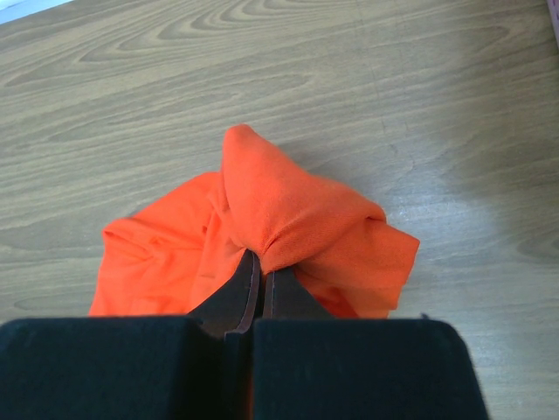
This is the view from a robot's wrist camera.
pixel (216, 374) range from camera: 51 mm.
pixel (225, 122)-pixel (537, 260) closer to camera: Pixel (537, 260).
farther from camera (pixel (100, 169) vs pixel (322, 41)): Pixel (100, 169).
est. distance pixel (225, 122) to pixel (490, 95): 212 mm.
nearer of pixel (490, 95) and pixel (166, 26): Pixel (490, 95).
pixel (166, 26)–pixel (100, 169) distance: 152 mm.
